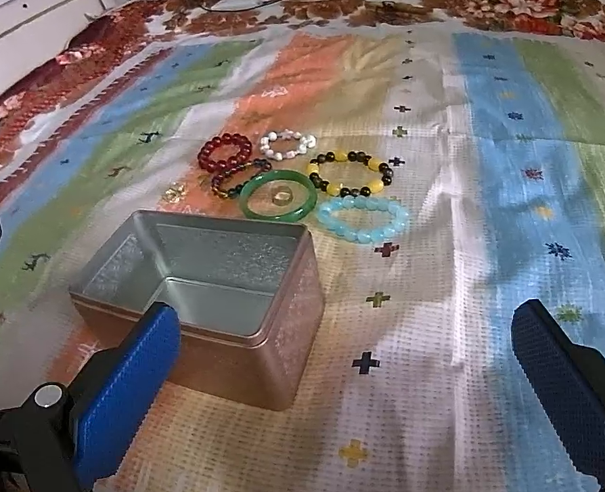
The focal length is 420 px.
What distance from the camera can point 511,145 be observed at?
1.319 feet

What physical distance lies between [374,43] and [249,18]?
40.9 cm

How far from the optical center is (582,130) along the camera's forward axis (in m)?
0.409

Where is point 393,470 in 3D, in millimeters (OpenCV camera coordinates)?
(44, 120, 194)

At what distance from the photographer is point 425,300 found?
27.6cm

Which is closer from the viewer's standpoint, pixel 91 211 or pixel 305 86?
pixel 91 211

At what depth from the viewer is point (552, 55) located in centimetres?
58.3

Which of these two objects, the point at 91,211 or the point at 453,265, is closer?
the point at 453,265

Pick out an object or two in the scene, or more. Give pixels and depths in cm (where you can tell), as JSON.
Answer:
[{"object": "striped cloth", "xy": [590, 172], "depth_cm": 35.3}, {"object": "green bangle", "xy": [280, 196]}]

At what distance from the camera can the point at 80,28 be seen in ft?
3.558

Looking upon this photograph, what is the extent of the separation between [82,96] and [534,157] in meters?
0.810

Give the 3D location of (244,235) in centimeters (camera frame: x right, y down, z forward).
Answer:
(-3.9, -0.7, 27.8)

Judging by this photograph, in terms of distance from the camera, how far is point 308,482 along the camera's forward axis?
0.650 feet

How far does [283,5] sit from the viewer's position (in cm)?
92.5

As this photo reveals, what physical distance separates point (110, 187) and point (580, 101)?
24.63 inches

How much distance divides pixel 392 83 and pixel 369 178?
8.86 inches

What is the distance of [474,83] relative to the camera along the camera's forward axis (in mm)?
517

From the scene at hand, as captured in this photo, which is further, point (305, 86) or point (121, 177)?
point (305, 86)
